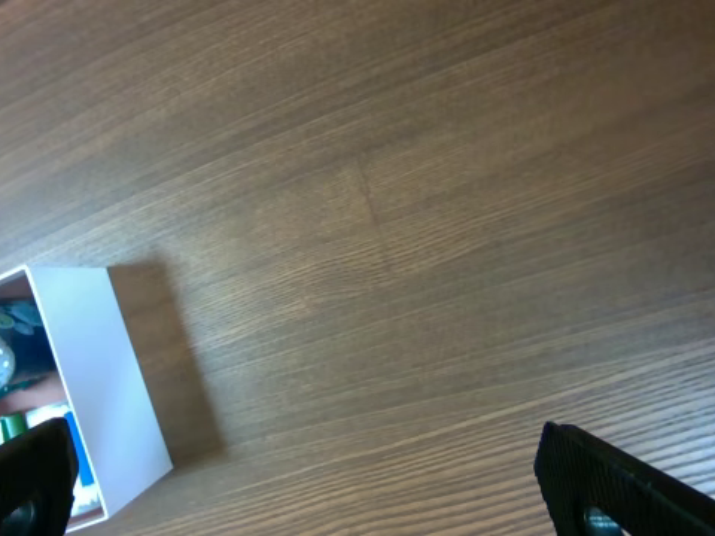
From the viewpoint of this photo, the spot at (231, 308) is 40.5 centimetres away.
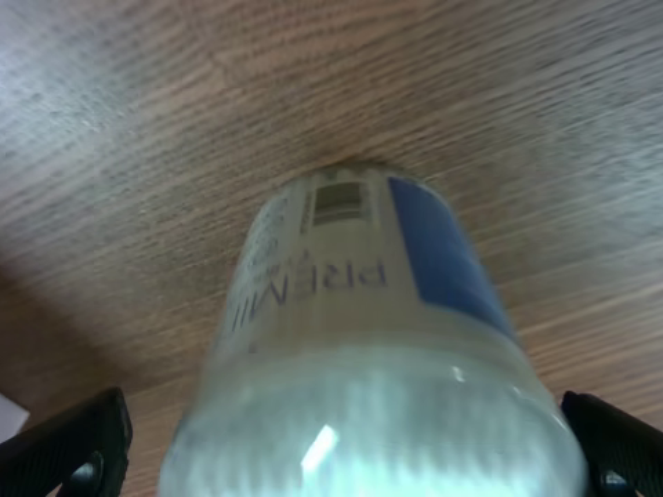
From the viewpoint of this photo, the spot at (55, 80) is 12.5 centimetres away.
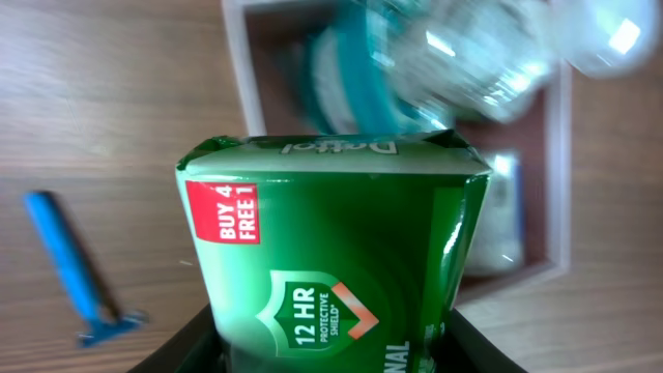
From the viewpoint of this photo, the spot at (23, 205) is 21.7 centimetres away.
